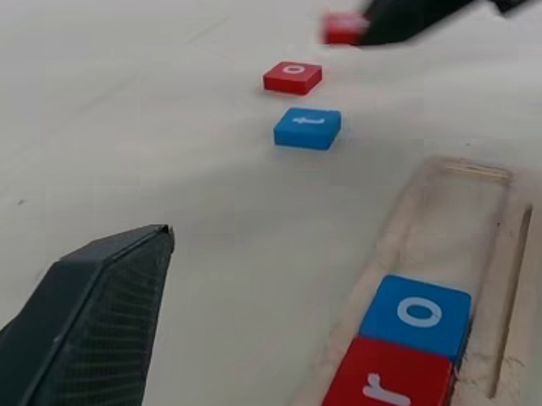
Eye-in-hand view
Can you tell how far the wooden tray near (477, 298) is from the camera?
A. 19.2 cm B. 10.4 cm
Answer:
A
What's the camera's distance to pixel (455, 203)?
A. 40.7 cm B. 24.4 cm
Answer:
B
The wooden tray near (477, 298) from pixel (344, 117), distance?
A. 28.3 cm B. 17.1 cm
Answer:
B
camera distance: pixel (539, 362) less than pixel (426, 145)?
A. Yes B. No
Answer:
A
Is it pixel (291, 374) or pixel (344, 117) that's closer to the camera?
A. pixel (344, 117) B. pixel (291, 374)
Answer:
B
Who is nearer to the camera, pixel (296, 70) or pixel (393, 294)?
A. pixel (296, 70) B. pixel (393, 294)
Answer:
B
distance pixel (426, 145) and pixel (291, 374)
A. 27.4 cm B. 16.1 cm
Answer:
B
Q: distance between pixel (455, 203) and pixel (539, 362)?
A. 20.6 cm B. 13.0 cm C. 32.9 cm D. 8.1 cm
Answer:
D
